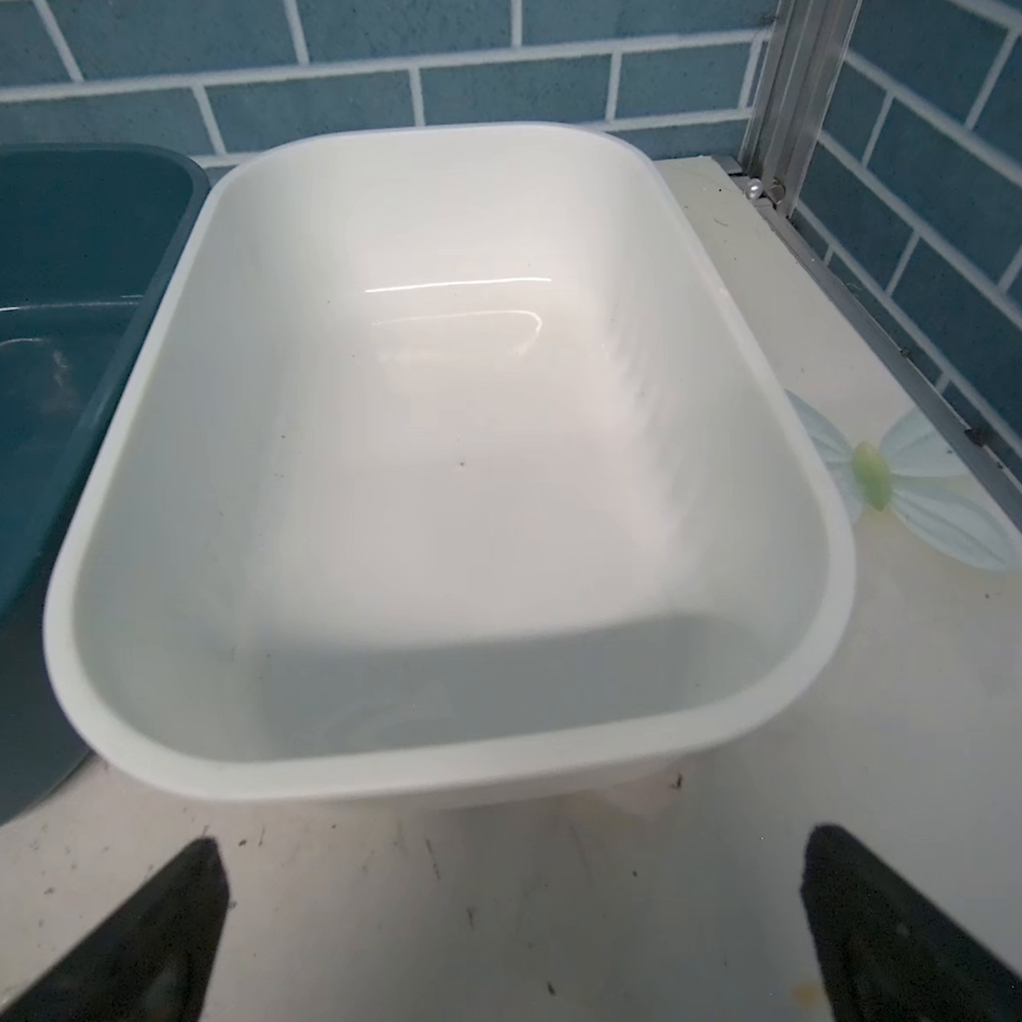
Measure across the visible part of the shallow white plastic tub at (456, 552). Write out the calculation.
Actual size ~ 17.2 cm
Edge pixels: (87, 485), (810, 446)
Apparent size = sqrt((810 - 87)**2 + (485 - 446)**2) = 724 px
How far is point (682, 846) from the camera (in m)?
0.148
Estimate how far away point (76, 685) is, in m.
0.107
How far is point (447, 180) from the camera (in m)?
0.256
